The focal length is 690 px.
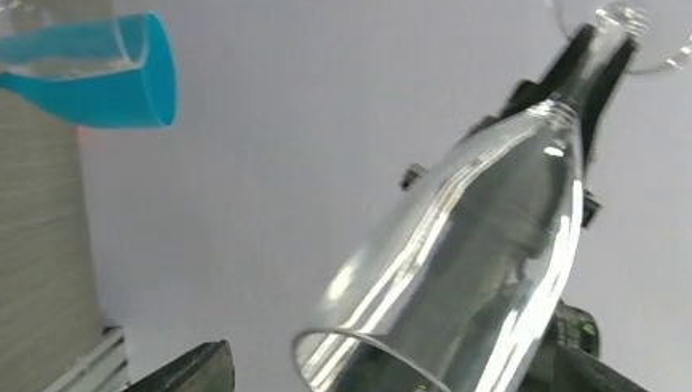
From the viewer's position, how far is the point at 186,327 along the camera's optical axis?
0.83m

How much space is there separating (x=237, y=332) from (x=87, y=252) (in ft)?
0.62

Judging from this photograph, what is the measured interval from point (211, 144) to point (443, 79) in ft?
0.89

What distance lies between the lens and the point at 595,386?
106 millimetres

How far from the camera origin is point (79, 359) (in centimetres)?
73.7

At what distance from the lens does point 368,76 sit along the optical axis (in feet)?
2.60

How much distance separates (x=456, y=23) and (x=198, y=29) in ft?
0.93

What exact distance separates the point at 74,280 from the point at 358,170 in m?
0.33

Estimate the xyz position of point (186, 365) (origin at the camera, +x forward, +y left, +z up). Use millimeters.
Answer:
(123, 28, -30)

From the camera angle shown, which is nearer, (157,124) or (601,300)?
(157,124)

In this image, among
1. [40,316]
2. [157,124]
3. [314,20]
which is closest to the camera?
[157,124]

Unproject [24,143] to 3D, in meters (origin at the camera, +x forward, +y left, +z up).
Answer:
(0.665, 0.294, 0.046)

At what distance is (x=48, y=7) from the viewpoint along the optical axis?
1.397 ft

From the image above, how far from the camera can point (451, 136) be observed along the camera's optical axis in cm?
79.5

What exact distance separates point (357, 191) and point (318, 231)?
65 mm

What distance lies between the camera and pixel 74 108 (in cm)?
51.0

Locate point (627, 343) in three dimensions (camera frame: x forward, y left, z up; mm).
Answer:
(816, -349, -181)

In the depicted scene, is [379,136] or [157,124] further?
[379,136]

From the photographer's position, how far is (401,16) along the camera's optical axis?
0.78m

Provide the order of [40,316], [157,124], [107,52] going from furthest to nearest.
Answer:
[40,316] > [157,124] > [107,52]

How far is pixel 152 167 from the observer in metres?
0.81

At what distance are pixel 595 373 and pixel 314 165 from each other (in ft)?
2.30
